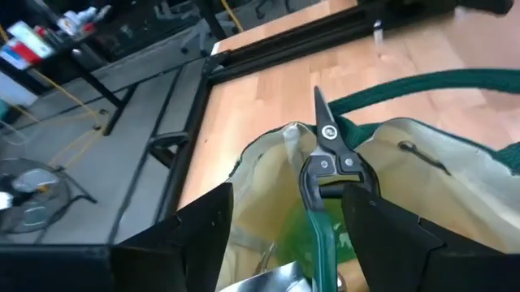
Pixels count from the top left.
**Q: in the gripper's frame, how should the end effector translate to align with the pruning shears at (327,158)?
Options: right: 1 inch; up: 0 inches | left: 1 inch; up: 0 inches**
right: 1 inch; up: 0 inches

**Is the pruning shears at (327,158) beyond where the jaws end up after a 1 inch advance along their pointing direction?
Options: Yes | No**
Yes

